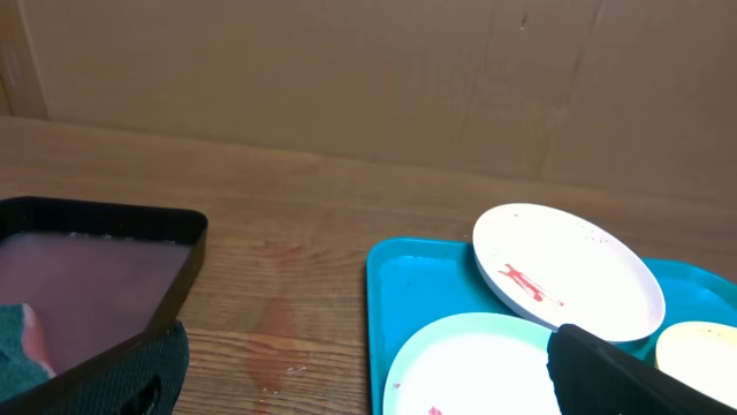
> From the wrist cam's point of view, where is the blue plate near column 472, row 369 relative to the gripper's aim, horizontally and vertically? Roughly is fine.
Right 8 centimetres / down 16 centimetres
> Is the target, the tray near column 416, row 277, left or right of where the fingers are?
Right
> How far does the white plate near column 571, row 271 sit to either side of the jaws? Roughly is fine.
Right 22 centimetres
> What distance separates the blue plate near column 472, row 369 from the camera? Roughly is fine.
28 centimetres
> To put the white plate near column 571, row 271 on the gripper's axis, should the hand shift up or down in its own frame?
Down
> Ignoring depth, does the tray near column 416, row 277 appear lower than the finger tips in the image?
No
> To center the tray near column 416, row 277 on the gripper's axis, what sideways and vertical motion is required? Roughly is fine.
Right 5 centimetres / down 15 centimetres
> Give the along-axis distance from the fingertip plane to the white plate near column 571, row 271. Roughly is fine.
26 centimetres
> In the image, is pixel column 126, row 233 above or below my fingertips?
Above
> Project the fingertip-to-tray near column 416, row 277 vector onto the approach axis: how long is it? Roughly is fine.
23 centimetres
